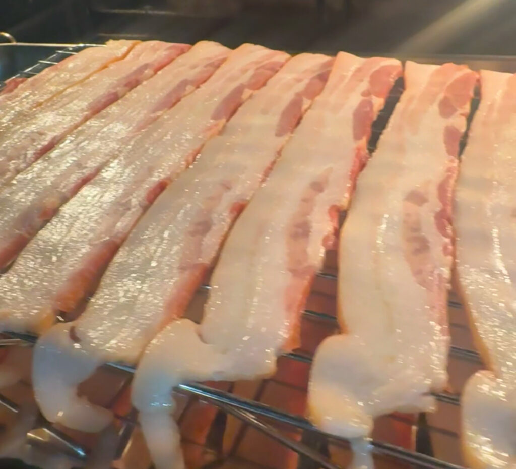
[INFO] the bacon strip hanging over rack at [181, 233] depth from viewpoint: 356 mm
[INFO] depth at the point at [305, 181]: 381 mm
[INFO] Euclidean the bacon strip hanging over rack at [181, 233]–the point at [305, 181]: 64 mm
[INFO] the point at [116, 400] ↔ the point at [179, 233] distance: 81 mm
[INFO] the point at [116, 400] distance to camera: 372 mm
[INFO] the point at [298, 228] z distance from camera: 352 mm
[INFO] the point at [179, 233] camera depth: 356 mm
